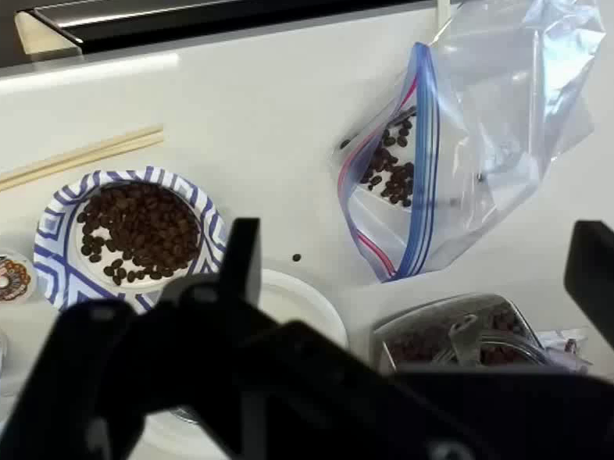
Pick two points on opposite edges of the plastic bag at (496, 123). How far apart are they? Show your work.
Actual size ≈ 14.1 cm
Endpoints: (425, 44), (543, 175)
Apparent size = √((543 - 425)² + (175 - 44)²) = 176 px
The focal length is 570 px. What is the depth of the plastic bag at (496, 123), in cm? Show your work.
Depth = focal length · actual size / apparent size = 570 · 14.1 / 176 = 45.7 cm
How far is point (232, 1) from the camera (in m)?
0.48
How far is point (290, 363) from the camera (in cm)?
8.8
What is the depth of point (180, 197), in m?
0.46
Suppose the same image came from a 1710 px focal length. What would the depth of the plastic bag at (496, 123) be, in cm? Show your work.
Depth = focal length · actual size / apparent size = 1710 · 14.1 / 176 = 137.0 cm
